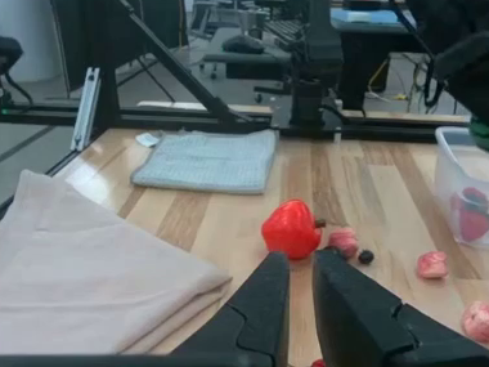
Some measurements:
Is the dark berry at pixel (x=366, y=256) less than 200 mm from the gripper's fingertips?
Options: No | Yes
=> No
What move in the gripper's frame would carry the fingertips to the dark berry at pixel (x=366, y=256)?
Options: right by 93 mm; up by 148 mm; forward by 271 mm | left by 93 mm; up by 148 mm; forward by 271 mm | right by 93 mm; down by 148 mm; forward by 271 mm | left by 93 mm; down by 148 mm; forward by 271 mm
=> right by 93 mm; down by 148 mm; forward by 271 mm
